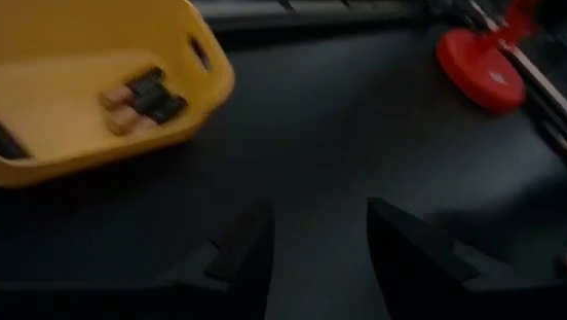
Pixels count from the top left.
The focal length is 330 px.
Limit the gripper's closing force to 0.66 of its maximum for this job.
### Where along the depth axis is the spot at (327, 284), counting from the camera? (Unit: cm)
23.5

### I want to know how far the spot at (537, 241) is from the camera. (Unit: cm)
36.6

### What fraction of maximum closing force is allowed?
The closing force is limited to 0.66 of its maximum.

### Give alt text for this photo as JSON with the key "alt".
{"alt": "Dim, blurry view past two dark gripper fingers of a dark surface with a yellow container and a round red object"}

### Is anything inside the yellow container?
Yes, small battery-like cylinders.

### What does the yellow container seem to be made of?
It seems to be made of plastic.

